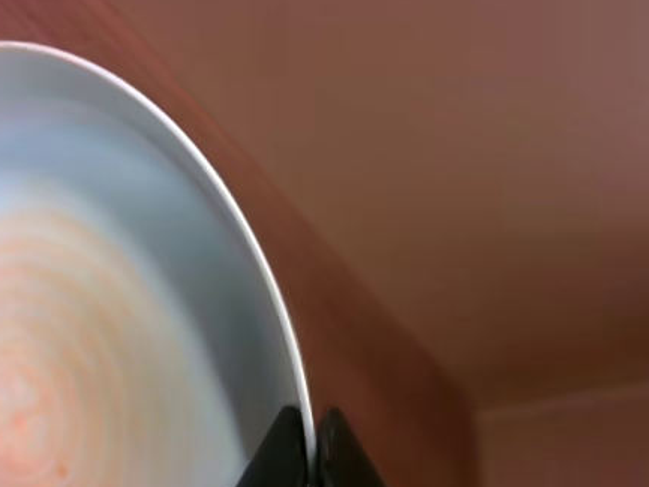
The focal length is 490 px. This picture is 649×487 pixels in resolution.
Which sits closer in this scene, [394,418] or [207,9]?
[207,9]

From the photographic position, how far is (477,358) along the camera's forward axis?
2.515 ft

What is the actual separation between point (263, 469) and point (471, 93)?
1.545 feet

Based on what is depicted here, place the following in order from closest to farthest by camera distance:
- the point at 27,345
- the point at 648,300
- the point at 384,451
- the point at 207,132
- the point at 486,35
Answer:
the point at 27,345
the point at 486,35
the point at 207,132
the point at 384,451
the point at 648,300

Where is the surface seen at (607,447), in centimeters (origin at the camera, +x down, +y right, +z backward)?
(29.0, 40.3, -69.4)

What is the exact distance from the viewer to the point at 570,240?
591 millimetres

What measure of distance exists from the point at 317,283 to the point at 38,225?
1.506 ft

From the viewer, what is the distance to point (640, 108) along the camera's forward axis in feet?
1.550

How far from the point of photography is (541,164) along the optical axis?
52.3cm

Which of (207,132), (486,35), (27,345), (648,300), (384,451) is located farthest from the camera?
(648,300)

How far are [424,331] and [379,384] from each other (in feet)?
0.508

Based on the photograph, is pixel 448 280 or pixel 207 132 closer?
pixel 207 132

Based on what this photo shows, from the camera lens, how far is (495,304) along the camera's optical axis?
2.230 feet

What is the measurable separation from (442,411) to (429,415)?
0.187ft

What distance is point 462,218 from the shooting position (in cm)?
58.1

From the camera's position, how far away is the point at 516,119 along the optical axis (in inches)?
19.32

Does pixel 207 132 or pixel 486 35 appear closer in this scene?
pixel 486 35

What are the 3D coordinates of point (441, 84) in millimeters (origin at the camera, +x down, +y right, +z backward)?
(-153, 112, -472)

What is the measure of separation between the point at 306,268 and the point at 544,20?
1.111 feet

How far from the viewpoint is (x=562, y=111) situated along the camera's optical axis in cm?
48.1

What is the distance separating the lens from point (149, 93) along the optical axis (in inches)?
17.72

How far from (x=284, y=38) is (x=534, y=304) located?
0.480 meters

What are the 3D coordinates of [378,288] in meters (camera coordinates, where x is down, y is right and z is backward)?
(0.062, 0.074, -0.675)
